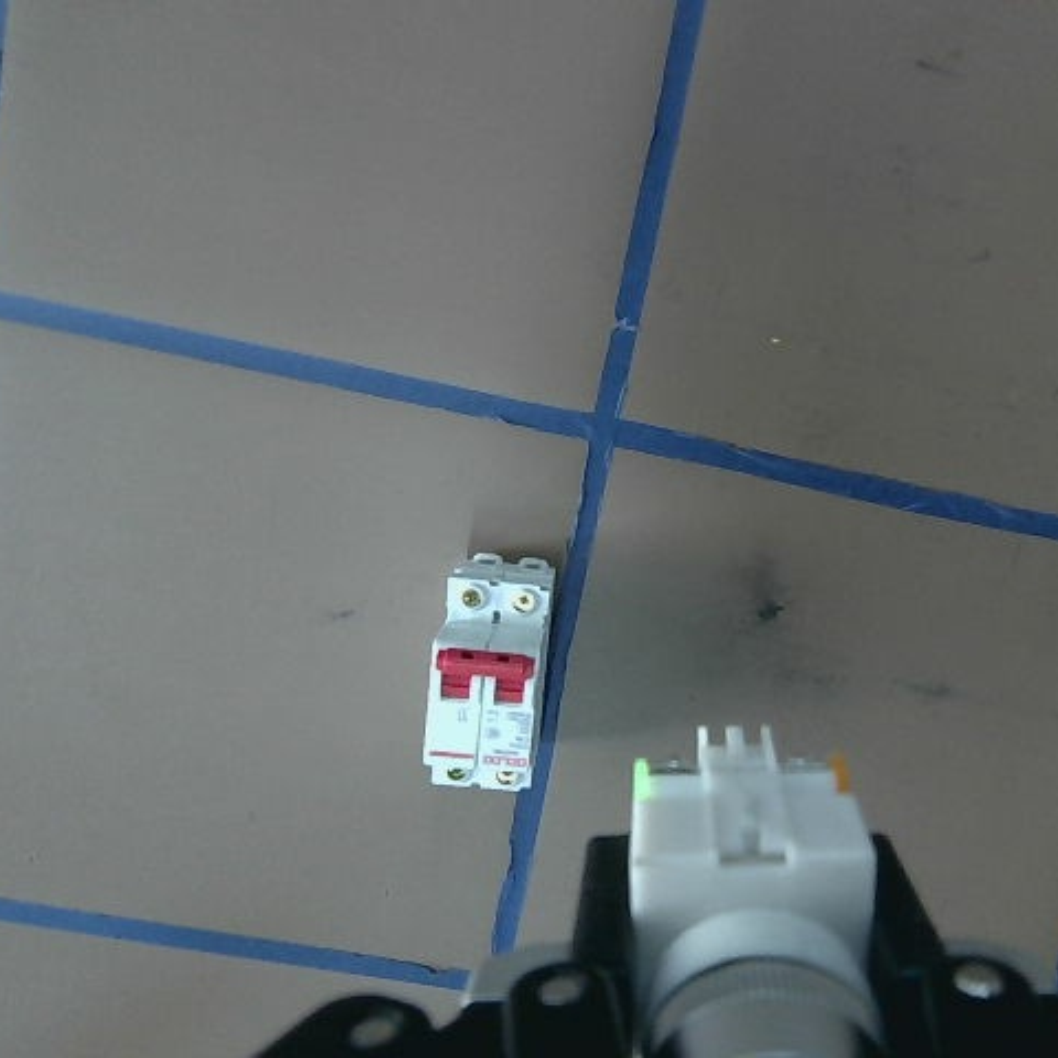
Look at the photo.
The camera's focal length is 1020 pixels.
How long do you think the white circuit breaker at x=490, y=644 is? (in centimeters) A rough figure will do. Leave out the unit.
8

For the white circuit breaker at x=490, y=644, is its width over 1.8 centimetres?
Yes.

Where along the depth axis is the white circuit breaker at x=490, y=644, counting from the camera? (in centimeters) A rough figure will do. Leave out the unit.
34

